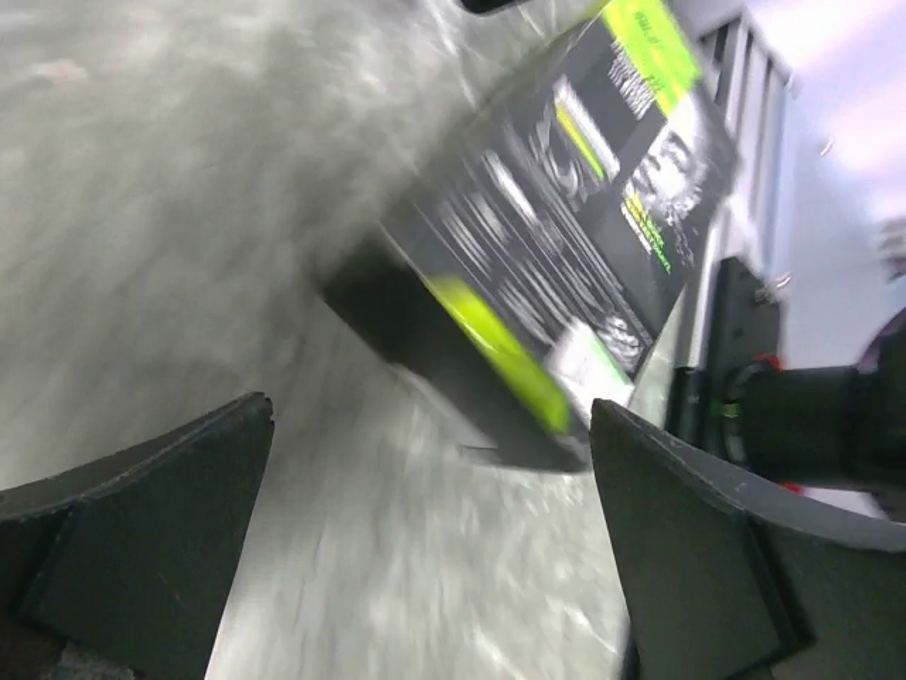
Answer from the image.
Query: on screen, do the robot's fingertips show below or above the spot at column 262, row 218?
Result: Below.
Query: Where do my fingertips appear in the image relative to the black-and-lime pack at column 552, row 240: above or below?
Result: Below.
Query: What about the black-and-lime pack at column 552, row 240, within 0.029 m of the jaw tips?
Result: No.
